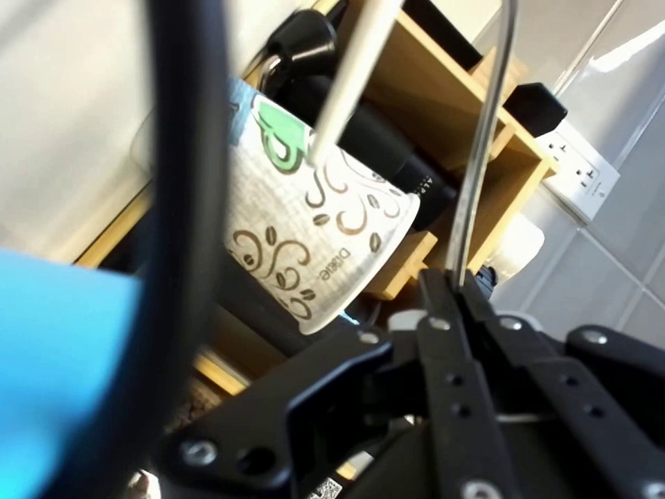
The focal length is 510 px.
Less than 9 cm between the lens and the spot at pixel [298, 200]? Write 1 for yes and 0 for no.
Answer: 0
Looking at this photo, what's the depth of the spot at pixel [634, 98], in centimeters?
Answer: about 55 cm
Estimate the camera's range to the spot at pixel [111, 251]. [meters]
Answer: about 0.29 m
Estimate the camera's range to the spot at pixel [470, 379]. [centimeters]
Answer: about 10 cm
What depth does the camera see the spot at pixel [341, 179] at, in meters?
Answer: about 0.22 m
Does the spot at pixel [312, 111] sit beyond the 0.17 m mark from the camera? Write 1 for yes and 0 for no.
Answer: 1
